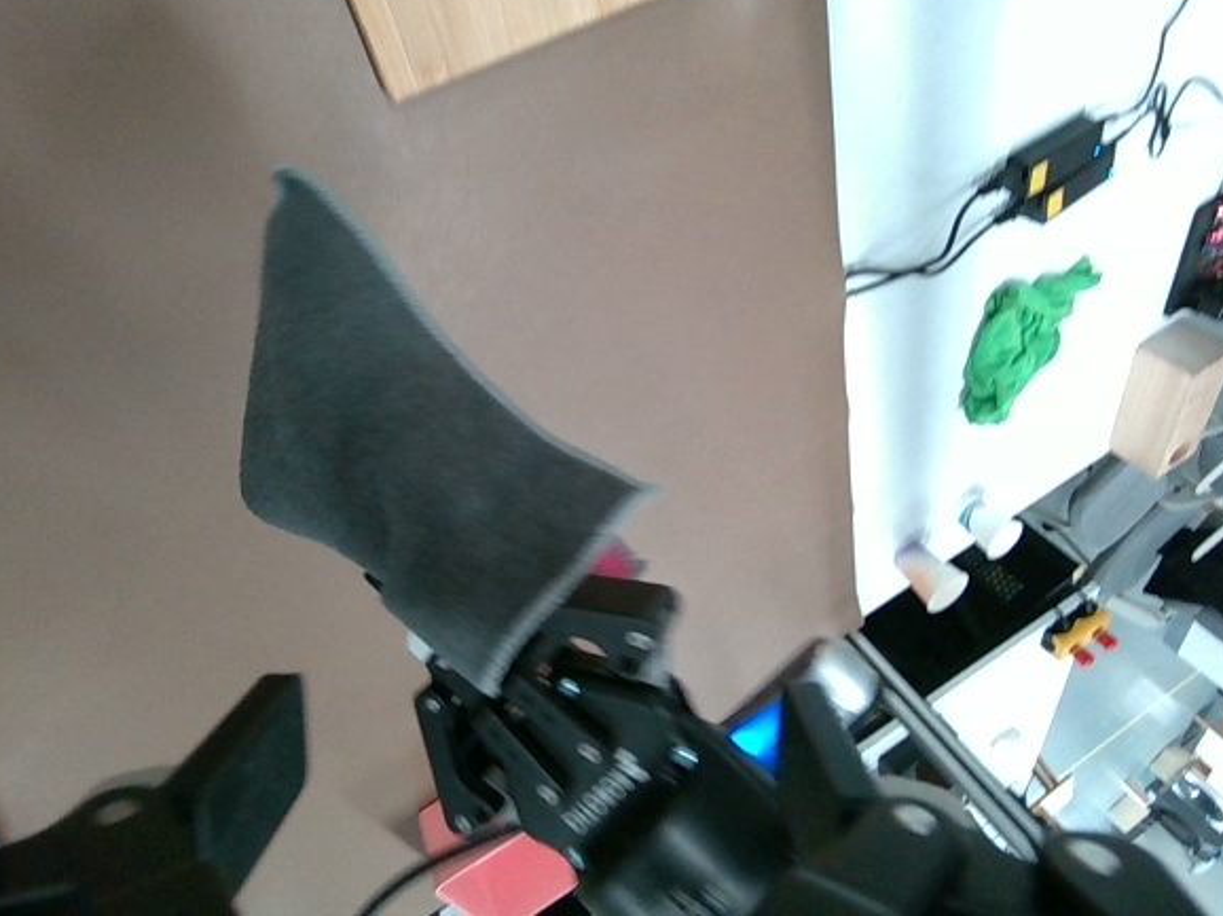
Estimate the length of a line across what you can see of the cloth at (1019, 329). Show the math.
Real size: about 21.9 cm
Opposite edges: (968, 417), (1052, 275)
Apparent size = sqrt((1052 - 968)^2 + (417 - 275)^2) = 165 px
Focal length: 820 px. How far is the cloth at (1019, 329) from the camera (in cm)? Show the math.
Depth = focal length * real size / apparent size = 820 * 21.9 / 165 = 108.8 cm
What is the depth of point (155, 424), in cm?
58.4
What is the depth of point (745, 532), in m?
1.05
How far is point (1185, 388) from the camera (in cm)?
130.0
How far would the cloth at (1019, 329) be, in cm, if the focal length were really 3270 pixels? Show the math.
Depth = focal length * real size / apparent size = 3270 * 21.9 / 165 = 434.0 cm
